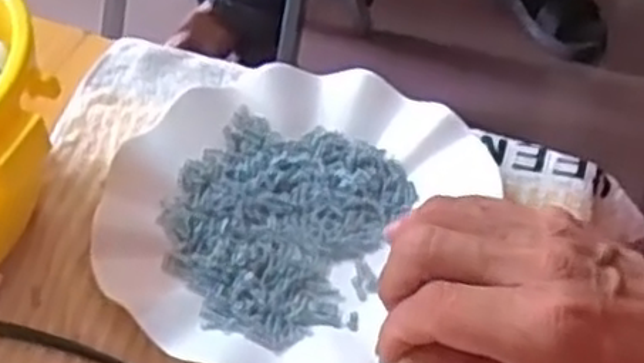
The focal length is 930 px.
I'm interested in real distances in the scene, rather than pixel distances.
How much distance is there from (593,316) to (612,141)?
86.2 cm

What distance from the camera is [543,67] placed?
1202mm

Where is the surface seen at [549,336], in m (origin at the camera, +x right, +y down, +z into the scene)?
(0.082, 0.056, 0.337)

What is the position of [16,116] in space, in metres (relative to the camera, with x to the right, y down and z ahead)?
(-0.121, -0.026, 0.364)

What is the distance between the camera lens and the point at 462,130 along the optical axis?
0.469m

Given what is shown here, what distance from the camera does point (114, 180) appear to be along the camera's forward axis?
438 mm

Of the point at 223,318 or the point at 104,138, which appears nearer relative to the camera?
the point at 223,318

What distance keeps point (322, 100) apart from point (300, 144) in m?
0.037

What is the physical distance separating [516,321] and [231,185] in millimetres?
170

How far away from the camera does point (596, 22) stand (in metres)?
1.296

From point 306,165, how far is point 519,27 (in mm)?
882

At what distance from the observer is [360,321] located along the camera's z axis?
41.0 cm

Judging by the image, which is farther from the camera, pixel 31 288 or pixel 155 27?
pixel 155 27

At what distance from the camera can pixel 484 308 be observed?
1.123ft

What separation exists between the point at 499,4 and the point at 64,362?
1.002 metres

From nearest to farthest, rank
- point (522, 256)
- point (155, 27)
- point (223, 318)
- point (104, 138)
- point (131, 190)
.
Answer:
point (522, 256) < point (223, 318) < point (131, 190) < point (104, 138) < point (155, 27)

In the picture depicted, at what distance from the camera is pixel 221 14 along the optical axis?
3.494ft

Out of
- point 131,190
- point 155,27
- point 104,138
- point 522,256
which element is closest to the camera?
point 522,256

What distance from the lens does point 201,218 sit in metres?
0.440

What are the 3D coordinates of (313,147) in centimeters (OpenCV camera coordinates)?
(-0.4, -1.7, 46.8)

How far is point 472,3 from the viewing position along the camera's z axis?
1269 mm

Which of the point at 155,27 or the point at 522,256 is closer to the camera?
the point at 522,256

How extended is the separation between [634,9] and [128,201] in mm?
1064
